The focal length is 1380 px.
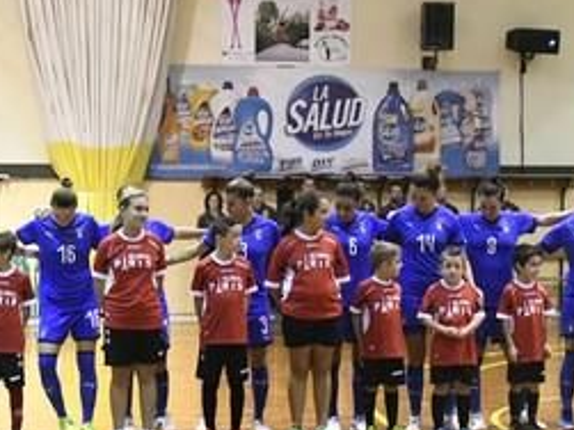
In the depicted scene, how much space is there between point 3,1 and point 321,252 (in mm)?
11868

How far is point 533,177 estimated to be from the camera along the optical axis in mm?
20616

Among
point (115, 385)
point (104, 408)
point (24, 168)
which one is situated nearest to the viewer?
point (115, 385)

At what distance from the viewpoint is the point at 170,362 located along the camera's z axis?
14380 millimetres

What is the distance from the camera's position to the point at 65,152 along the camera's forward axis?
62.9 ft

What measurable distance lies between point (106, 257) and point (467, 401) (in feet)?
8.91

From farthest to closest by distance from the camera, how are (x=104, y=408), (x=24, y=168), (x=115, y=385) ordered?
1. (x=24, y=168)
2. (x=104, y=408)
3. (x=115, y=385)

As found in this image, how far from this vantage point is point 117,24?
62.9ft

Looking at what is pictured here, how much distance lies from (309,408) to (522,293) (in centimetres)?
232

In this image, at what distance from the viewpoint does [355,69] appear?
2032 cm

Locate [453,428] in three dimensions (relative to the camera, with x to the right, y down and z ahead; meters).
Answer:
(1.12, 1.43, 9.19)

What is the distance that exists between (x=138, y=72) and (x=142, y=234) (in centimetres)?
1098

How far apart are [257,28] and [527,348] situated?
11641 mm

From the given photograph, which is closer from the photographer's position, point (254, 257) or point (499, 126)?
point (254, 257)

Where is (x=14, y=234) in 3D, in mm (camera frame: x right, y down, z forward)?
(-1747, 125, 8786)

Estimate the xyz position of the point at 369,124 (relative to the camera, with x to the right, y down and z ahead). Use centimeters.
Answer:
(120, -131, 2031)

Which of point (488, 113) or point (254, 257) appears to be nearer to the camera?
point (254, 257)

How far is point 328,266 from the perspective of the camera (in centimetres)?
877

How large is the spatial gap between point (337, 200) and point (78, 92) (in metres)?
10.0

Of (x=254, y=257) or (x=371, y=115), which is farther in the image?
(x=371, y=115)

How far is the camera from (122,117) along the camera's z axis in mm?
19237

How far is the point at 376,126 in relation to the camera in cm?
2031

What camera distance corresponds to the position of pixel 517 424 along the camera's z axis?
9495 mm
